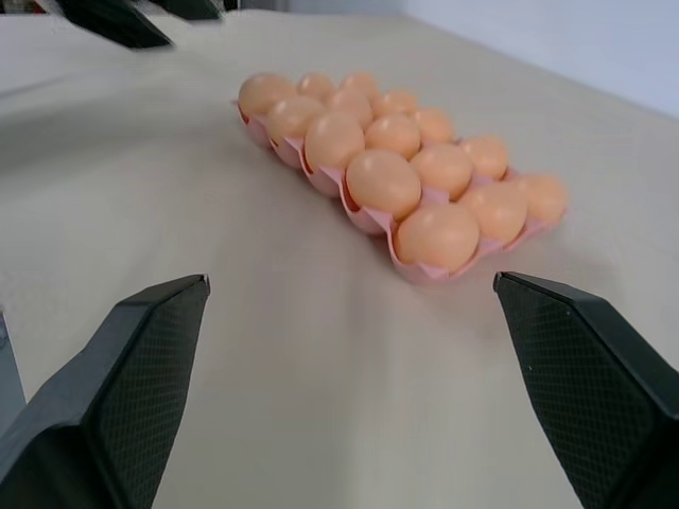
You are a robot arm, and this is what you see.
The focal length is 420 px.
Tell me how far into the scene point (353,258) sits, measured from the camera. Measure in cm.

25.9 cm

distance from camera to point (432,234) in cm?

23.5 cm

what depth is point (417,423) at
Measure in cm.

17.8 cm

camera to point (329,94) distance pls
Measure in cm.

35.1 cm

Of point (399,449) and point (192,277), which lies nearer to the camera?

Point (192,277)

Judging from the image, how far is point (192,277) from point (361,330) in cm?

12.8 cm

the depth at point (361,330) in cm?

21.3 cm

